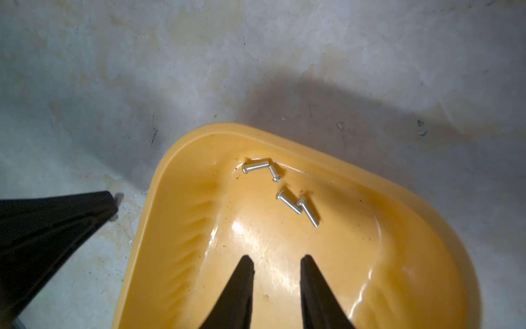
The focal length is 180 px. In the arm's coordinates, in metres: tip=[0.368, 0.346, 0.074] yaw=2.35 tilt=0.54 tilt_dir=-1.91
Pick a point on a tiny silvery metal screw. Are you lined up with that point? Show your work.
Tiny silvery metal screw: at (280, 196)
Spot straight below the gripper: (289, 230)
Gap right in the image ≈ -0.007 m
Gap up in the image ≈ 0.026 m
Image right, in the arm's axes = (cos(yaw), sin(yaw)) = (cos(2.35), sin(2.35)) = (-0.703, 0.711)
Image up, in the arm's axes = (-sin(yaw), cos(yaw)) = (-0.711, -0.703)
Move = gap right × image right + gap up × image up = -0.007 × (-0.703, 0.711) + 0.026 × (-0.711, -0.703) = (-0.014, -0.023) m
Target = tip + move = (0.368, 0.346) + (-0.014, -0.023) = (0.354, 0.323) m
Length of the move = √((-0.014)² + (-0.023)²) = 0.027 m
Lined up (within 0.02 m)? 0.027 ≥ 0.02, so no
